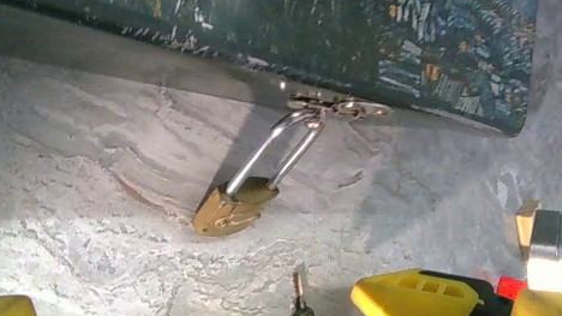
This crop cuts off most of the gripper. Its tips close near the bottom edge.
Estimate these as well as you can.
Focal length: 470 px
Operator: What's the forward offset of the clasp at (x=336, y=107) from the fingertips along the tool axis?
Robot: About 3 inches, forward only.
